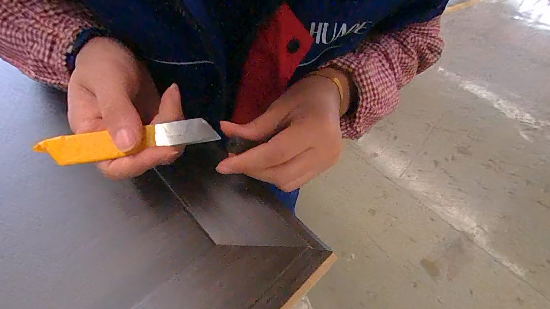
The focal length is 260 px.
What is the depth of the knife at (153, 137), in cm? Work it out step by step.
Edges: (33, 151), (212, 128)
Physical span parallel to the image plane ≈ 12.3 cm
Apparent span = √((212 − 33)² + (151 − 128)²) = 180 px
Depth = focal length × physical span ÷ apparent span = 260 × 12.3 ÷ 180 = 17.8 cm
